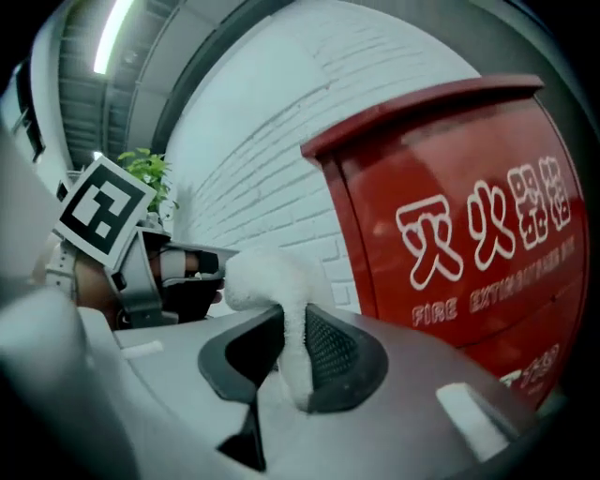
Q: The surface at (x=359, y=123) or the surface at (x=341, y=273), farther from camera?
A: The surface at (x=341, y=273).
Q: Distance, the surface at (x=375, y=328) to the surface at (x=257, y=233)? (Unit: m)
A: Roughly 0.507 m.
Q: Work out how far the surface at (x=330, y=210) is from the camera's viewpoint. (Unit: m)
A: Roughly 0.377 m.
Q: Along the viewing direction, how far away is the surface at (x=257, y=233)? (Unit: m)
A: Roughly 0.527 m.
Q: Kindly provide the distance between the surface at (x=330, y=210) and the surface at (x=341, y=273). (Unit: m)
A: Roughly 0.173 m.
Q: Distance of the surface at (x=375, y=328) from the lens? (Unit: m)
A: Roughly 0.063 m.
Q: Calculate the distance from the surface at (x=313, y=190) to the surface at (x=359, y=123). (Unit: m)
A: Roughly 0.292 m.
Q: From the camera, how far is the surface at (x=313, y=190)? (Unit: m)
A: Roughly 0.401 m.
